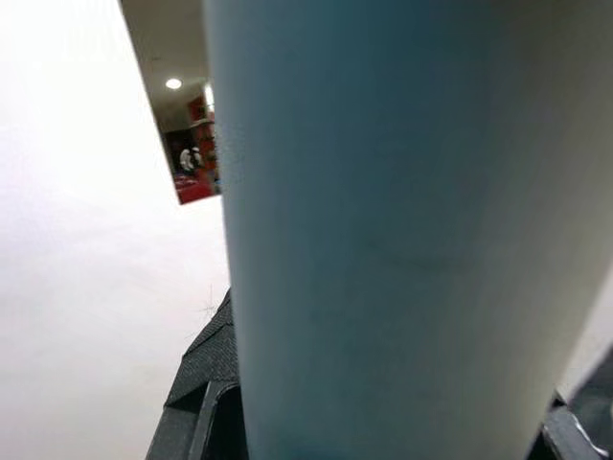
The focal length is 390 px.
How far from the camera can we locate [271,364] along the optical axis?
0.055 metres

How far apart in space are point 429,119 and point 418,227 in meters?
0.011

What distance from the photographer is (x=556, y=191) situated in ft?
0.139

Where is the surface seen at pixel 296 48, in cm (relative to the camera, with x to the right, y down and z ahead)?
(-0.1, -1.9, 4.0)

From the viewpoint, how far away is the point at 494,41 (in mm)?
38

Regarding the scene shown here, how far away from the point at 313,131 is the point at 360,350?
27mm

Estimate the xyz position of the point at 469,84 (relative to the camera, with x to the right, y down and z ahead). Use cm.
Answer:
(1.6, -1.4, 3.8)

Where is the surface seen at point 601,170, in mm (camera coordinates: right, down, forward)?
(34, -7, 44)

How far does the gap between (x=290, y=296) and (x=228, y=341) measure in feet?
0.093

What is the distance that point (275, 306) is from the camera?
0.050 m

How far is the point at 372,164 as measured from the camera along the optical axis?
1.60 inches

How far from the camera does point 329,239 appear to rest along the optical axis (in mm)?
44

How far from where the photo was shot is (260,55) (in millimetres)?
42

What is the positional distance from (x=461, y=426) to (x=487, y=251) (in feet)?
0.100

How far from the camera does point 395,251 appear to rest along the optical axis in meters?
0.043

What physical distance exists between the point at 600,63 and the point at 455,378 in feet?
0.129

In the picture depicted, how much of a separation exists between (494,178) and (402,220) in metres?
0.010

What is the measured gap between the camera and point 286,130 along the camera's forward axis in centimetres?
4.3
